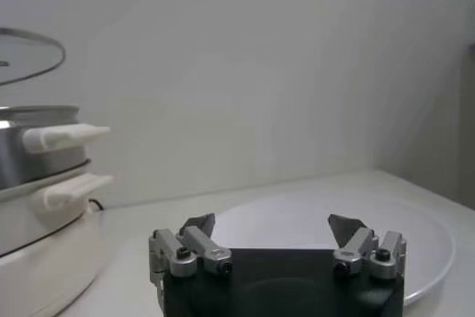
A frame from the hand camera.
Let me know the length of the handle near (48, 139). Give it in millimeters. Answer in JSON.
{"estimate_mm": 88}
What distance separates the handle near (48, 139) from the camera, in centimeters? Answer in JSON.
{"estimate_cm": 28.8}
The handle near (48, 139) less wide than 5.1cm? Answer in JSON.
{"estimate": true}
